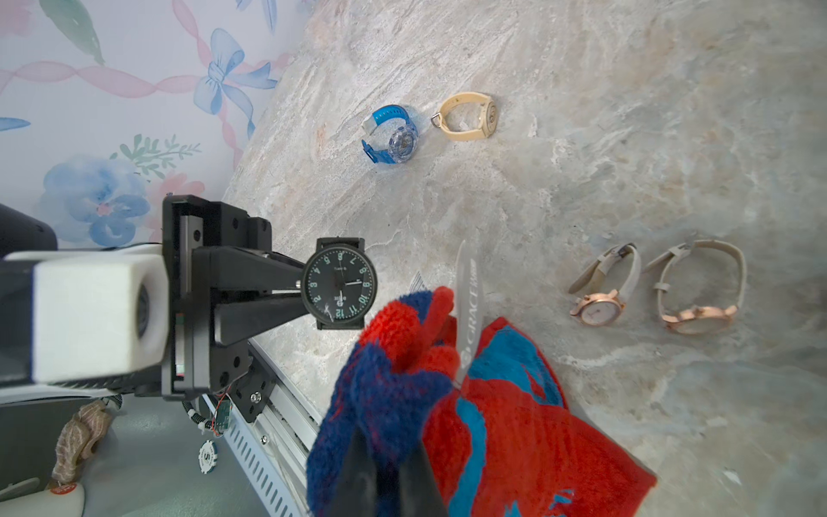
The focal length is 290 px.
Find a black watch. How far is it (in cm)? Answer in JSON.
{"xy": [339, 284], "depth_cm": 15.0}
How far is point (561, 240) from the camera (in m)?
0.267
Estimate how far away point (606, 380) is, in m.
0.228
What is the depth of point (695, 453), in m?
0.197
